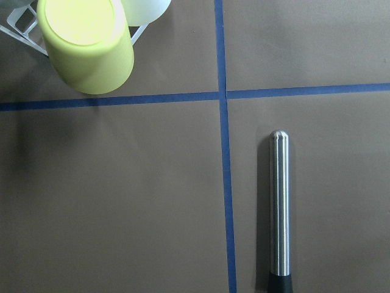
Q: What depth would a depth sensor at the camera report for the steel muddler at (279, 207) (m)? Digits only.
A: 0.336
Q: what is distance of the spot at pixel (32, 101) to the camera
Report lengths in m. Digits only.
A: 0.342
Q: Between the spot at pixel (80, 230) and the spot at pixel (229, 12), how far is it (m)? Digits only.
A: 0.323
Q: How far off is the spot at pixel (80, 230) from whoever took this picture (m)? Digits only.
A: 0.350
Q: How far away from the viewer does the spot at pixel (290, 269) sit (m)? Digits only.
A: 0.358
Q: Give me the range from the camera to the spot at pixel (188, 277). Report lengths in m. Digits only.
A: 0.355
